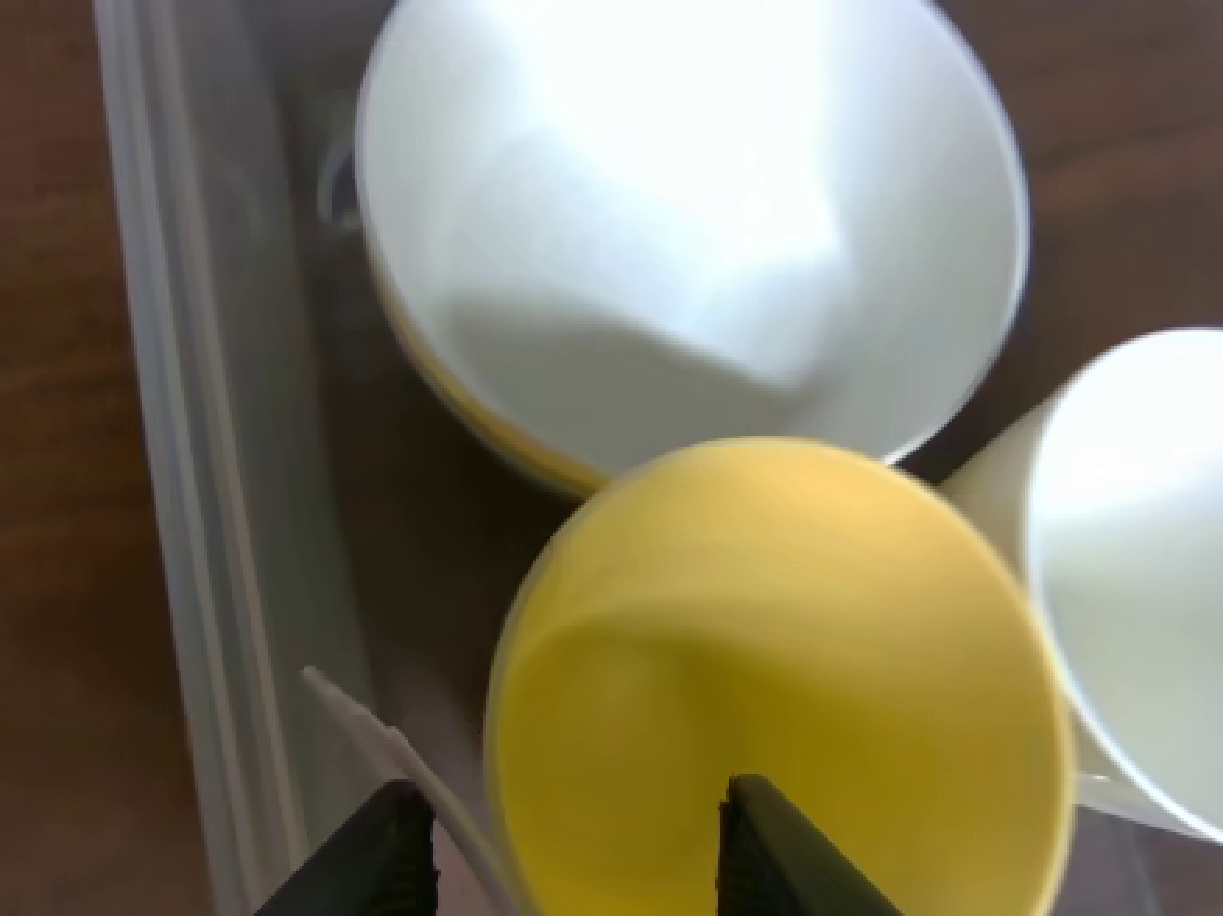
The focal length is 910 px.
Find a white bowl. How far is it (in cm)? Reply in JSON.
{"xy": [696, 196], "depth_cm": 20.5}
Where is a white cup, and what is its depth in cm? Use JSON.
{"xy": [1204, 501], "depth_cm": 16.0}
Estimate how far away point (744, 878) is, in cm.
8.2
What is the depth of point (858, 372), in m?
0.189
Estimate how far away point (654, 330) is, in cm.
20.6
